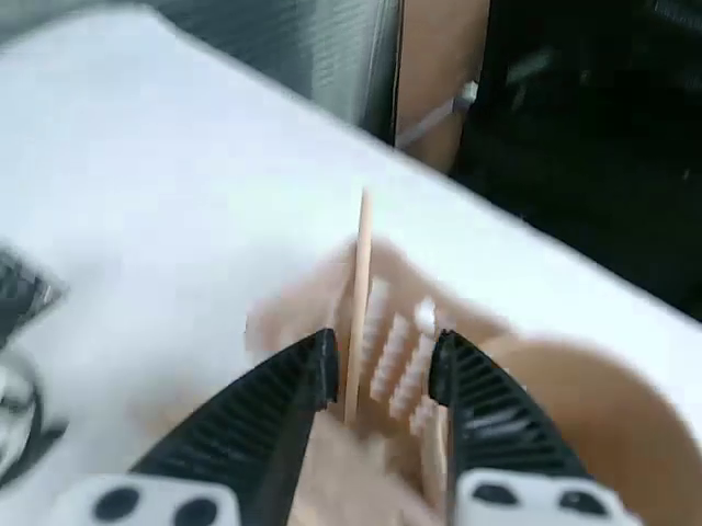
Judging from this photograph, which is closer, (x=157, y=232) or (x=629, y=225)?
(x=157, y=232)

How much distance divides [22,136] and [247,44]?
528 millimetres

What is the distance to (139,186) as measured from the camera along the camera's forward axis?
1.356 feet

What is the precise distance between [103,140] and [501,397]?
1.467 feet

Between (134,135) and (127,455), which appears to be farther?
(134,135)

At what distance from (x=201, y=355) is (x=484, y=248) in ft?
0.776

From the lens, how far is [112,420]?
11.68 inches

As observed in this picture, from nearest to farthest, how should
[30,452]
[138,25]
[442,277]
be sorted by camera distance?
[30,452] < [442,277] < [138,25]

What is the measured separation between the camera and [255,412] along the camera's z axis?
0.326ft

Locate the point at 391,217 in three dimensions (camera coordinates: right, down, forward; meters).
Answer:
(0.025, -0.039, 0.422)

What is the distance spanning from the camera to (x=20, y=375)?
30.7cm

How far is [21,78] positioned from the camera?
47.9cm

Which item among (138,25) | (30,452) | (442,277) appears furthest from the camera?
(138,25)

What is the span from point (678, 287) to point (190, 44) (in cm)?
71.4

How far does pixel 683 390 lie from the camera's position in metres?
0.353

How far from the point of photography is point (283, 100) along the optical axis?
50.9 centimetres

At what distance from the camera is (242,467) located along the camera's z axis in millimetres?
85

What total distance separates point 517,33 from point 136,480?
67.2 centimetres

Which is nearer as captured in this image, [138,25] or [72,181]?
[72,181]

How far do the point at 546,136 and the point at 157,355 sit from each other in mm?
578

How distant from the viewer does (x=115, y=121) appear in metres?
0.459

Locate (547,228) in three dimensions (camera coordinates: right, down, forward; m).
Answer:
(0.287, -0.054, 0.764)

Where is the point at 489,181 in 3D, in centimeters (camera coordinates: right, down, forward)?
(20.0, -12.9, 77.4)
